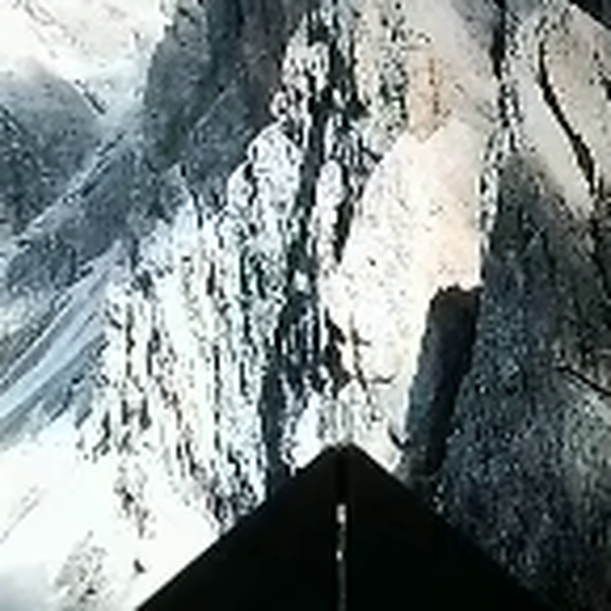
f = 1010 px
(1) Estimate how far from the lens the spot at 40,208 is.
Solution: 44.2 cm
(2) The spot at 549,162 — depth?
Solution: 45.9 cm
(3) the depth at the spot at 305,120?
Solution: 45.3 cm
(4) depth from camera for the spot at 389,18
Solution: 45.7 cm
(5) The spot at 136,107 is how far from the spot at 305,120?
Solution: 7.5 cm
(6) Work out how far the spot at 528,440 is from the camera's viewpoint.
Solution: 44.9 cm
